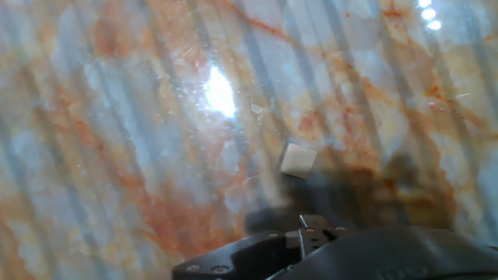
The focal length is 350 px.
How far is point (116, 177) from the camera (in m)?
0.369
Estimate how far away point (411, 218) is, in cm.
38.3
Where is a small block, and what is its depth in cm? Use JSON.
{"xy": [299, 156], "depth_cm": 34.9}
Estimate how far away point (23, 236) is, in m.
0.366
